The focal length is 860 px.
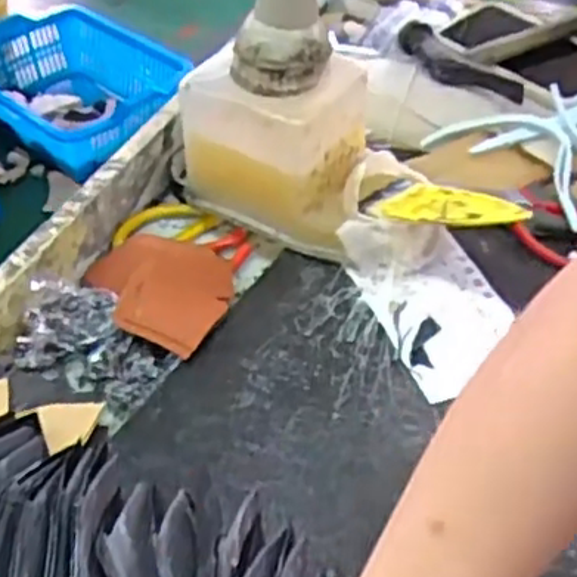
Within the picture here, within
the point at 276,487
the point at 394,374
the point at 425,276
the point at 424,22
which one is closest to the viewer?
the point at 276,487

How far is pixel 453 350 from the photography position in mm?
623

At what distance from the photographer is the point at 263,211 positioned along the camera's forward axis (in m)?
0.688

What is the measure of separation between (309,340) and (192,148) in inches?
7.38

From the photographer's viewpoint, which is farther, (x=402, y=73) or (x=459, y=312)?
(x=402, y=73)

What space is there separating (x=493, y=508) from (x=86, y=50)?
7.324 ft

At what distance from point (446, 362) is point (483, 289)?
3.30 inches

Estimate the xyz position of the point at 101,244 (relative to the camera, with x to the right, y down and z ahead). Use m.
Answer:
(-0.157, -0.037, 0.709)

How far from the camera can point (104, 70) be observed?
7.543 feet

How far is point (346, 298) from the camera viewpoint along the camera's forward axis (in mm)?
660

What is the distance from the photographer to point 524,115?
752 millimetres

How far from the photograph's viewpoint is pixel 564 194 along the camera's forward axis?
711mm

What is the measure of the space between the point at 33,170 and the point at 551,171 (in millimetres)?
1578

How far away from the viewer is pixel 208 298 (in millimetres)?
655

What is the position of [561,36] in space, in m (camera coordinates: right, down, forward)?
(0.249, -0.233, 0.832)

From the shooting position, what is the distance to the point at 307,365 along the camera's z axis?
614 millimetres

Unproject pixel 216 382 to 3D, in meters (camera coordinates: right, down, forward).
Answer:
(-0.051, 0.066, 0.596)

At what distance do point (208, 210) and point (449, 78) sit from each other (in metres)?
0.255

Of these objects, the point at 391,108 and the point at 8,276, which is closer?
the point at 8,276

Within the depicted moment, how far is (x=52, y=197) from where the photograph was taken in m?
2.007

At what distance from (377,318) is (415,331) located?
3.0 cm

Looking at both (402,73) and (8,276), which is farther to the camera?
(402,73)

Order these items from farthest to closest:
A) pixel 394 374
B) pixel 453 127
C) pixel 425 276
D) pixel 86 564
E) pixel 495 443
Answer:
pixel 453 127, pixel 425 276, pixel 394 374, pixel 86 564, pixel 495 443
